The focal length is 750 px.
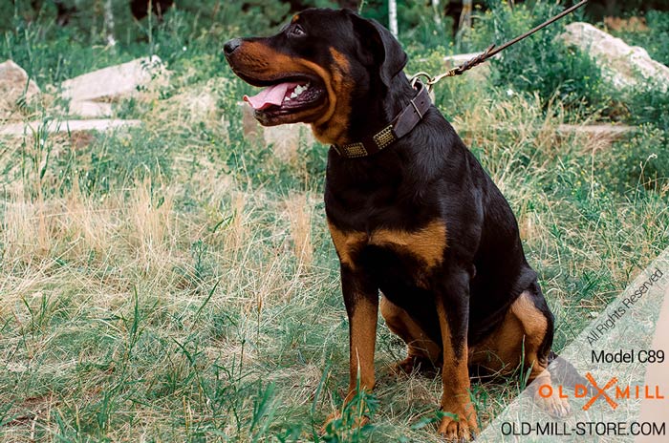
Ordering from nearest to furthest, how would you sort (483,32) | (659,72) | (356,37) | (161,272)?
(356,37)
(161,272)
(659,72)
(483,32)

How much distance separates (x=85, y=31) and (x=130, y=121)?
11.3m

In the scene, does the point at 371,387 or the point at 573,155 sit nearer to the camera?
the point at 371,387

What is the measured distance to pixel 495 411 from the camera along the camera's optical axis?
3.02 meters

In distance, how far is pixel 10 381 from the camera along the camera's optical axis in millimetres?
3123

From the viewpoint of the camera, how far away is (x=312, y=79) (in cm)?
278

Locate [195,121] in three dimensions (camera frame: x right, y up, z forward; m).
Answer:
(-1.28, 0.92, 6.92)

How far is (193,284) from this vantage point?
4250 mm

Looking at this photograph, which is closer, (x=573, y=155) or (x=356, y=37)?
(x=356, y=37)

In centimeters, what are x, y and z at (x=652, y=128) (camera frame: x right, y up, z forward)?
(245, 72, 580)

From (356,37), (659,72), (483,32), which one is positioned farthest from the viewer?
(483,32)

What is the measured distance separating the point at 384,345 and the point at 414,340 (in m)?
0.40

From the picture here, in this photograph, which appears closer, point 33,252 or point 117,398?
point 117,398

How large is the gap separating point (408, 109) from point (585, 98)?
170 inches

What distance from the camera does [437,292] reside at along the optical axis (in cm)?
277

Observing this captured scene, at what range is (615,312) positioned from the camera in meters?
3.91

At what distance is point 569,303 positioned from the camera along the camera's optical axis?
4.05m

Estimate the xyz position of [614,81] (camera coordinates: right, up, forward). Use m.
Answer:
(2.58, 1.29, 6.93)

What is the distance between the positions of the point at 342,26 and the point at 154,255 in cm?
204

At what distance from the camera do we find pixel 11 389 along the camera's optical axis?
121 inches

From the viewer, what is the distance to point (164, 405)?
115 inches

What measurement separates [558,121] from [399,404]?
377cm

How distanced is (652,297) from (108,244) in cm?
308
